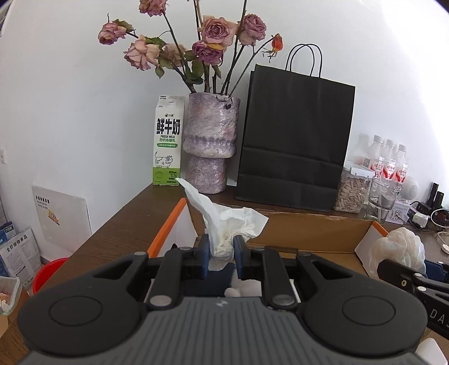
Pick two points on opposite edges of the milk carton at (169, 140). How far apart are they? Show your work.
Real size ≈ 7.2 cm
Edge pixels: (153, 139), (181, 141)
Size in the image = √((181 - 153)² + (141 - 139)²) = 28 px
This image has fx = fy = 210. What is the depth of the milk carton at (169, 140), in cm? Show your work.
Depth = focal length × real size / size in the image = 210 × 7.2 / 28 = 54.0 cm
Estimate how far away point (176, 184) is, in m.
0.551
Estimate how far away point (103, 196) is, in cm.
70.2
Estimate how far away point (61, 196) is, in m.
0.728
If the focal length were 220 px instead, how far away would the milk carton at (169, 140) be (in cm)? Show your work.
Depth = focal length × real size / size in the image = 220 × 7.2 / 28 = 56.6 cm
